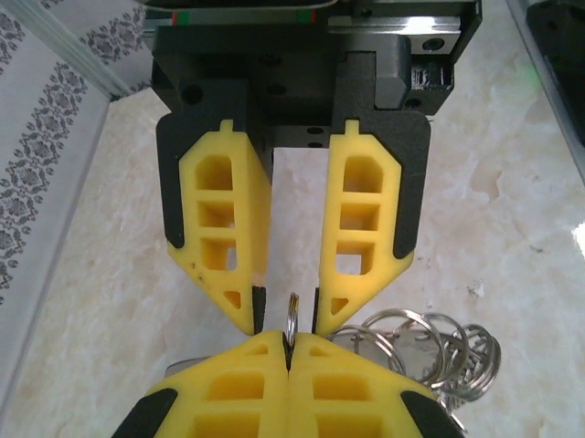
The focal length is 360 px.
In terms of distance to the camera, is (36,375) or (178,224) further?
(36,375)

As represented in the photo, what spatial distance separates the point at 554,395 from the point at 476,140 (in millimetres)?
240

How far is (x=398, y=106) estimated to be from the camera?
0.319ft

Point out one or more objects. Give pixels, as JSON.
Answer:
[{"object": "ring", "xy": [292, 311]}]

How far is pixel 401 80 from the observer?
94 millimetres

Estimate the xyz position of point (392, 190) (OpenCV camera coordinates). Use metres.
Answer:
(0.029, -0.009, 0.098)

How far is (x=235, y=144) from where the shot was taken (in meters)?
0.101

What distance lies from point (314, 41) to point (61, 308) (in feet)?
1.913

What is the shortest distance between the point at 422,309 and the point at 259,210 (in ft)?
0.849

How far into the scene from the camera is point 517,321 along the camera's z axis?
0.289 meters

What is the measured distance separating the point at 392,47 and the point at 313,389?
0.086 metres

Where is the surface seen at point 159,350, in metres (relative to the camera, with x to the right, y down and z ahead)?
(-0.151, 0.153, 0.425)

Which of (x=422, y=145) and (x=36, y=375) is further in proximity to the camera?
(x=36, y=375)

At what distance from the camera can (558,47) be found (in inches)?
14.36

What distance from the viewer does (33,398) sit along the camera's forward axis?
1.568 feet

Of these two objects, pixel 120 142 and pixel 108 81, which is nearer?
pixel 120 142

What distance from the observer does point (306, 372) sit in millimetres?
71

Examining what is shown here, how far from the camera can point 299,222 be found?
42.1cm
